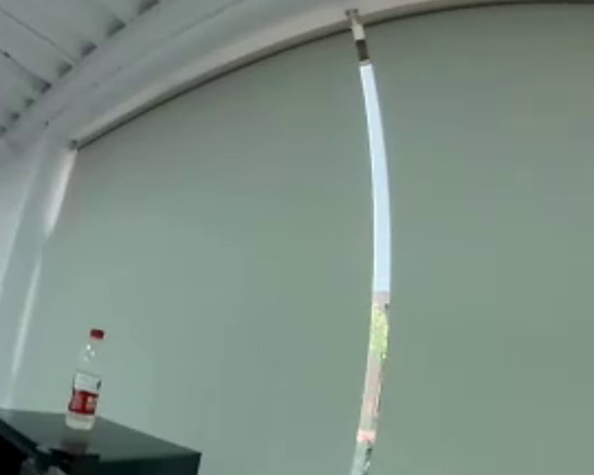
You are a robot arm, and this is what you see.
[request] Quick one: the point at 128,416 nearer the lens than the point at 40,196?
[reply] yep
[request] What is the direct line distance between the point at 126,458 and the point at 148,429? No need to be exact.
[reply] My estimate is 61 cm.
[request] farther from camera: the point at 196,181 or the point at 148,429?
[reply] The point at 196,181.
[request] Estimate the true distance between the point at 196,181 and the point at 278,361. No need to be exact.
[reply] ~79 cm
